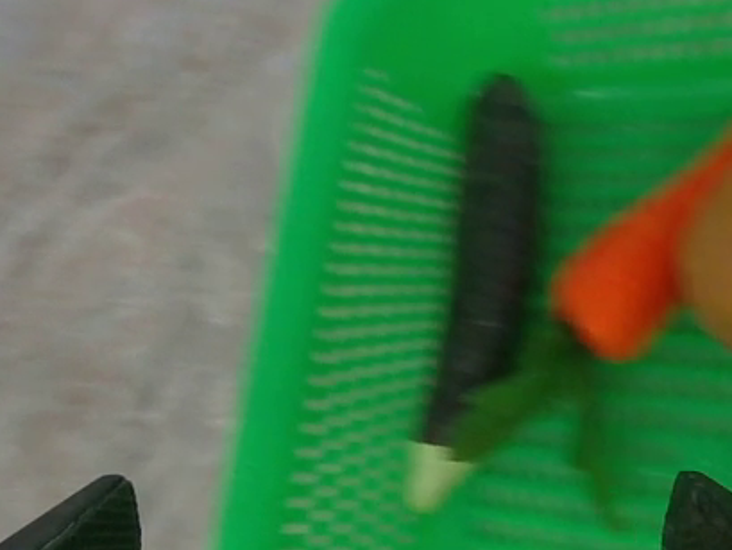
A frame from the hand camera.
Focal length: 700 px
| pixel of the carrot | [668, 248] |
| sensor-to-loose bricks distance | not in this picture |
